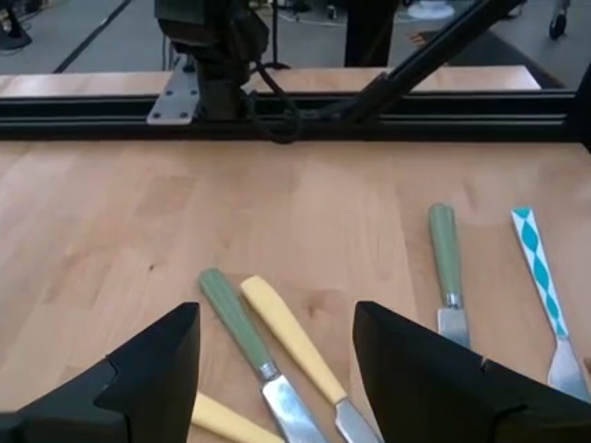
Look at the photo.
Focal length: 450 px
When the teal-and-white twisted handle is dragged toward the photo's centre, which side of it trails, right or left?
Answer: Right
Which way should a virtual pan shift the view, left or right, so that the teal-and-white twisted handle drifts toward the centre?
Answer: Right
